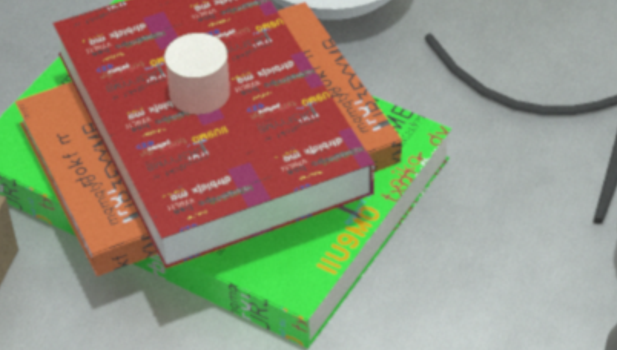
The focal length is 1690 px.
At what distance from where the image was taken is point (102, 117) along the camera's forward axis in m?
0.982

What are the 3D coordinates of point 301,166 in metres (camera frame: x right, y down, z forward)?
(-0.004, -0.005, 0.953)

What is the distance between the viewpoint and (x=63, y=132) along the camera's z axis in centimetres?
101.2

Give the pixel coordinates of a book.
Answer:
[229,149]

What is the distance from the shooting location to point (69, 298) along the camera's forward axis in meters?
0.988

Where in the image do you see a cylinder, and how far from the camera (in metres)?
[197, 72], 0.961 metres

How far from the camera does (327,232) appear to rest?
981 millimetres

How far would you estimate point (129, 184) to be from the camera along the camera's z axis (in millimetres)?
972

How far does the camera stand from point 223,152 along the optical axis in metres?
0.962

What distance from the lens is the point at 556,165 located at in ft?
3.439

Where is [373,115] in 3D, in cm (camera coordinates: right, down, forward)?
(3.9, -3.5, 101.5)

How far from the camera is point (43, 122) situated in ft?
3.340
